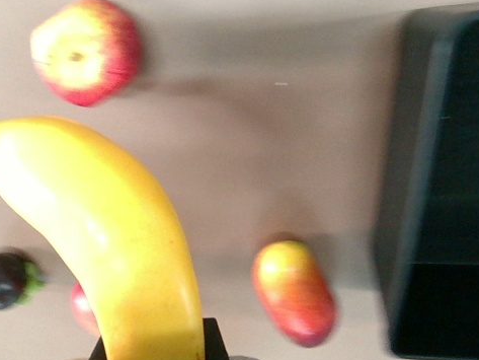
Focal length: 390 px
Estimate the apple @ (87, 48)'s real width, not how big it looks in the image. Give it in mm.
77mm.
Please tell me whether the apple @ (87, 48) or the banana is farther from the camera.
The apple.
